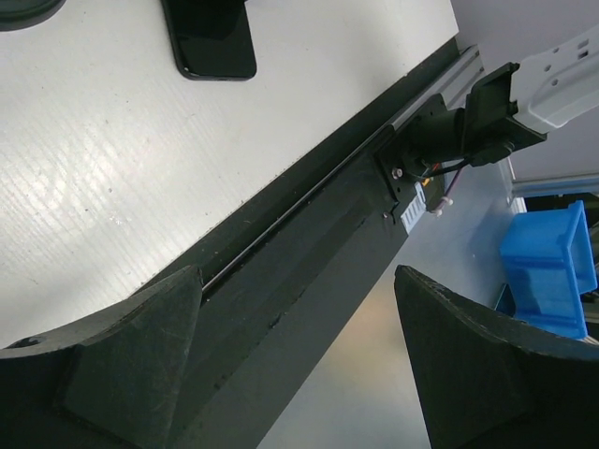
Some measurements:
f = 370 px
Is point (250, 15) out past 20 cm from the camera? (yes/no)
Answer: yes
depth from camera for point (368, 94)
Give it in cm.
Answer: From the lens, point (368, 94) is about 43.1 cm away.
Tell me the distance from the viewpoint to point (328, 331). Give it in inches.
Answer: From the viewpoint of this photo, point (328, 331) is 14.4 in away.
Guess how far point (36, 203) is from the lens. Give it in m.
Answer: The camera is separated from point (36, 203) by 0.209 m.
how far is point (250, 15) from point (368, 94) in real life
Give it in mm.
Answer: The distance from point (368, 94) to point (250, 15) is 170 mm.
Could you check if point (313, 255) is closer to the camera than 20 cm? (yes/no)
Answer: no
